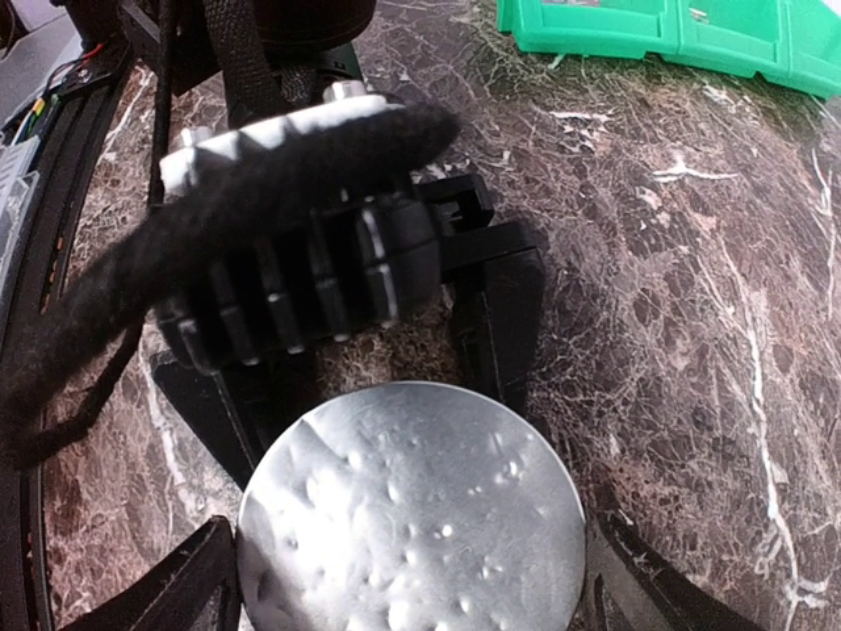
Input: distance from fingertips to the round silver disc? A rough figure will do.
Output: 1 centimeter.
